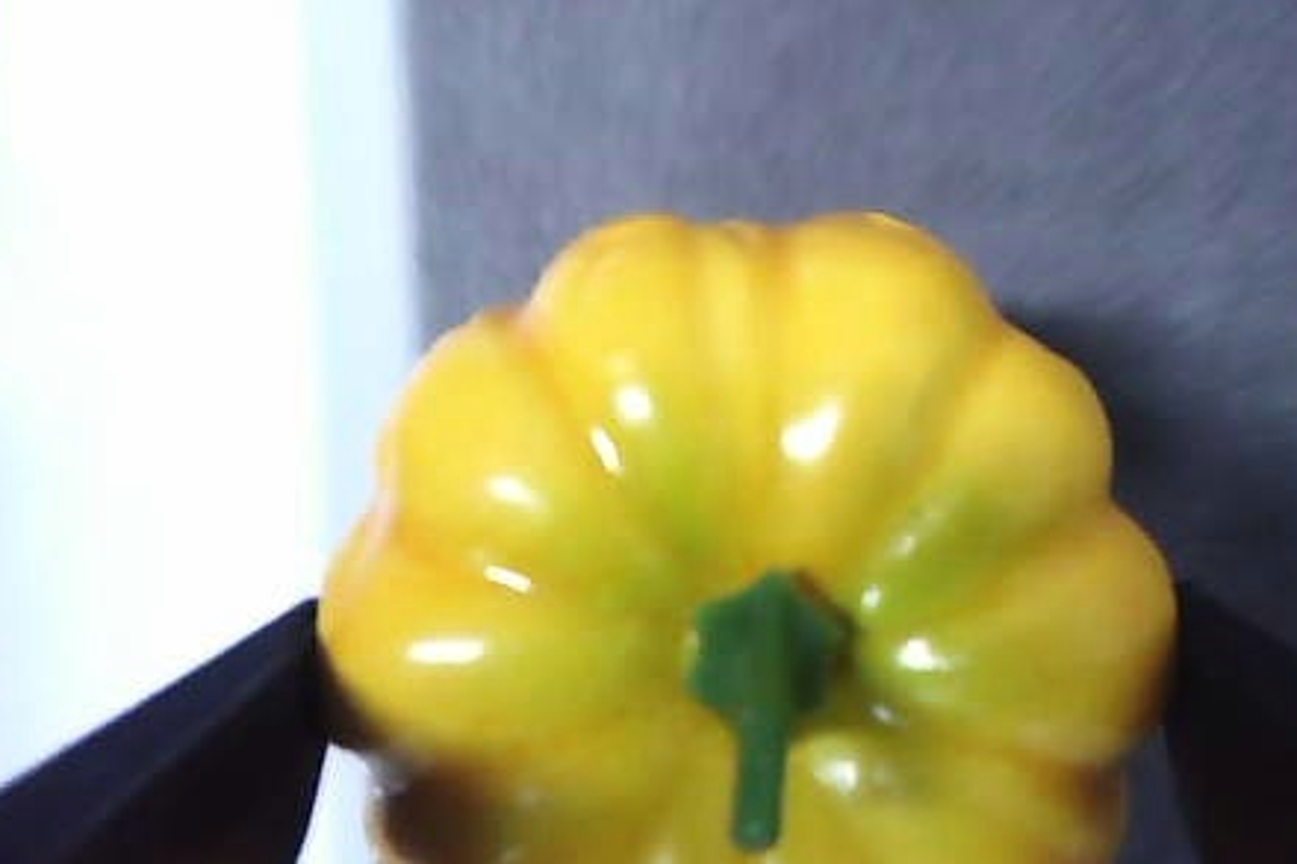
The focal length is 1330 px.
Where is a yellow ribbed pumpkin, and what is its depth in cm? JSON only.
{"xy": [750, 623], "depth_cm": 9.5}
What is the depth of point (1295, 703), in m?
0.097
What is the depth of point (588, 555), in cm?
9.9
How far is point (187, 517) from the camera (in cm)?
20.7
